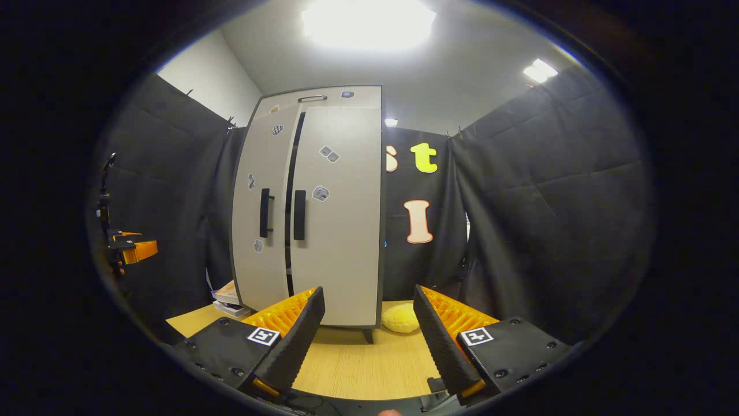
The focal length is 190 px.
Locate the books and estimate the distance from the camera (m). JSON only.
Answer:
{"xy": [228, 294], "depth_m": 0.536}

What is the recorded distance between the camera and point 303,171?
0.447 metres

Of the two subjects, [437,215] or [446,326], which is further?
[437,215]

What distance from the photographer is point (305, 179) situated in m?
0.448

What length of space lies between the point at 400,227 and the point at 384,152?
27.37 inches

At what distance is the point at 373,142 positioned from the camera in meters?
0.506

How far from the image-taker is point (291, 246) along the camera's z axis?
1.422ft

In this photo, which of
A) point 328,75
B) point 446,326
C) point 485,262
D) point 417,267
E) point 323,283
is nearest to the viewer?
point 446,326

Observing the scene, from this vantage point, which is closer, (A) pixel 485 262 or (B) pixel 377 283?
(B) pixel 377 283

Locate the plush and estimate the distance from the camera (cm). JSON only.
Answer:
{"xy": [400, 318], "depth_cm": 57.0}

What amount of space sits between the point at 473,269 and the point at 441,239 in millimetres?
319

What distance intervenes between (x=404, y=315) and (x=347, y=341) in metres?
0.235

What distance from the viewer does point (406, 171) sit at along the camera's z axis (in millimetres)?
1202

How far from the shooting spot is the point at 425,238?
1.122 m

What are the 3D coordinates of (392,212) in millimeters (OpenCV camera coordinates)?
(136, -2, 1133)

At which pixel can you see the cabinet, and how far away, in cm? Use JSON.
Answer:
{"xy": [323, 220], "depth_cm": 45.6}

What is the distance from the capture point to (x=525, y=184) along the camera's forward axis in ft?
2.087

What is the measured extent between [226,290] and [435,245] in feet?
3.983

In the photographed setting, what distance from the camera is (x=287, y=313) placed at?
9.5 centimetres

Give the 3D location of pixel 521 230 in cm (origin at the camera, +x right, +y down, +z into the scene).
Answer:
(71.6, 9.4, 65.5)
